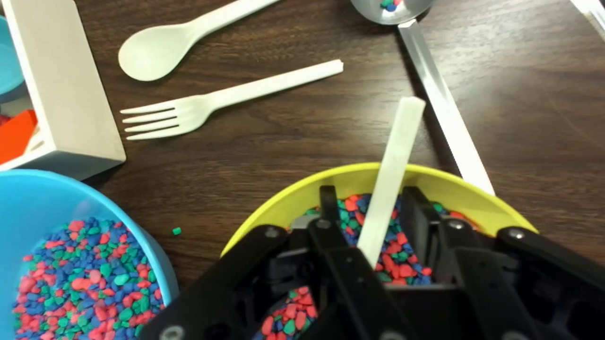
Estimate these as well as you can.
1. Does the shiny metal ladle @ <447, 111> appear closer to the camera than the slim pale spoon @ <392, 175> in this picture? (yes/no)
no
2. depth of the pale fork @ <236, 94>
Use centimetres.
23 centimetres.
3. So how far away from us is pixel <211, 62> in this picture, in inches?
Its depth is about 10 inches.
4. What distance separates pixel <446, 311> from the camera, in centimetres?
Pixel <446, 311> sits about 9 centimetres away.
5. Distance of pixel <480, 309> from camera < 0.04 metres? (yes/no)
no
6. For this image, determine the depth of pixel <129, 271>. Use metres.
Depth: 0.23 metres.
